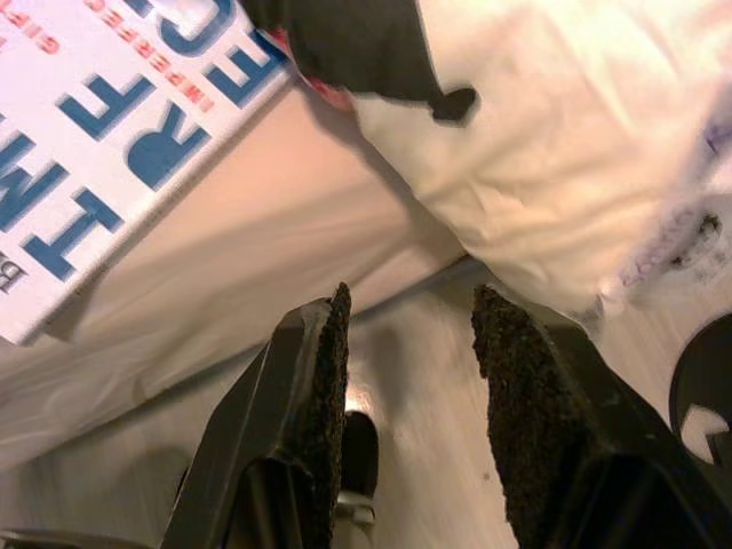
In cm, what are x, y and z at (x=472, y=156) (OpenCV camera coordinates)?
(4.9, -5.3, 21.4)

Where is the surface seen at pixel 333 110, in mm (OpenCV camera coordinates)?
(-18, -89, 258)

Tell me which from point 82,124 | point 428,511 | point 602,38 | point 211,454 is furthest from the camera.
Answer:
point 428,511

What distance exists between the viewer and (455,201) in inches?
9.20

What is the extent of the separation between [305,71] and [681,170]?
0.174 metres

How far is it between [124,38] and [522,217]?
0.222 m

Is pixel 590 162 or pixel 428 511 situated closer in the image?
pixel 590 162

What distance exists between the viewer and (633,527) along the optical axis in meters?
0.060

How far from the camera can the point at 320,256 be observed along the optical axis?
31.1cm

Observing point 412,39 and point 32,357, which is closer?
point 412,39

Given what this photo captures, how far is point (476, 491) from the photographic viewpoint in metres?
0.624

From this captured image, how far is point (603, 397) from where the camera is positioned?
0.065 meters

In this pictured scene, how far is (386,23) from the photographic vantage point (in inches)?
7.34

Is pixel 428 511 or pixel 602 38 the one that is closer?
pixel 602 38

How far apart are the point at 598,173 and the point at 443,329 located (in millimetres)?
484

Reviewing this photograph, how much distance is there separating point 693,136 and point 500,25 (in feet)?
0.289

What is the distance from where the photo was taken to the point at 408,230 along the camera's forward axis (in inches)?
12.90

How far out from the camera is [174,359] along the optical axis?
1.132ft

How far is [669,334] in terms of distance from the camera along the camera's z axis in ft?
2.239

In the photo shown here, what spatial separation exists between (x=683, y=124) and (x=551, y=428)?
6.56 inches

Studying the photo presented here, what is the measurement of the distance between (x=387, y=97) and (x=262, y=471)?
0.602 feet

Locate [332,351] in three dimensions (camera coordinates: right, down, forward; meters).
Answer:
(-0.006, 0.015, 0.084)

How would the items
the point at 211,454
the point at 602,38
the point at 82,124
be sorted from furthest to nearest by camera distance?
the point at 82,124, the point at 602,38, the point at 211,454
